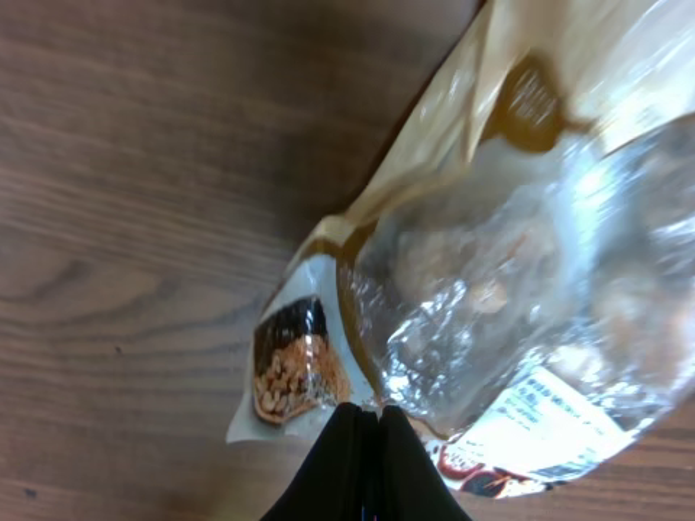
Would the hand remain short of the white printed label at (543, 434) following a 5 centimeters forward move along its axis?
A. No B. Yes
A.

Move the end effector until it points at the white printed label at (543, 434) — how far in each direction, sideways and vertical?
A. right 5.5 centimeters and up 4.1 centimeters B. left 5.5 centimeters and down 4.1 centimeters C. right 5.5 centimeters and down 4.1 centimeters D. left 5.5 centimeters and up 4.1 centimeters
C.

